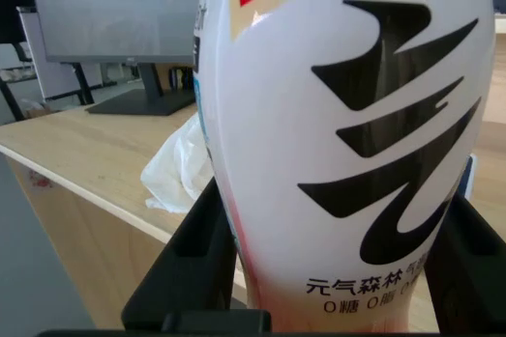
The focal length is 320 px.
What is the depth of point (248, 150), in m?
0.07
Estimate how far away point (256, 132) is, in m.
0.06
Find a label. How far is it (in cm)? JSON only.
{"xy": [362, 165], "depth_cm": 6.3}
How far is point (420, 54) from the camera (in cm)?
5.6
